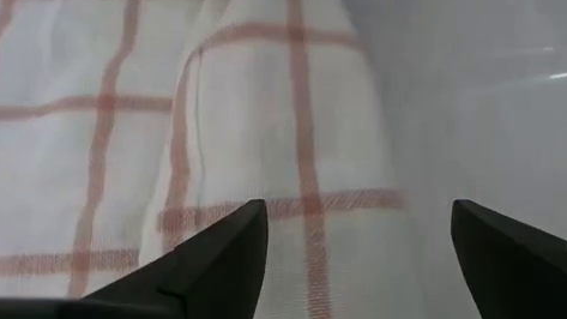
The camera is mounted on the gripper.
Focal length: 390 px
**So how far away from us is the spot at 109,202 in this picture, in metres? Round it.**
0.16 metres

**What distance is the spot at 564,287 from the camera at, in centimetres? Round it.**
6 centimetres

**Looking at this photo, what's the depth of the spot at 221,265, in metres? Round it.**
0.07 metres

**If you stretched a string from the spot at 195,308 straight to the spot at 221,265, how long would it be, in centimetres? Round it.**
1 centimetre

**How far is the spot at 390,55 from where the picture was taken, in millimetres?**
189 millimetres

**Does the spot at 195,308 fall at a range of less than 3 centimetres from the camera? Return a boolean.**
False

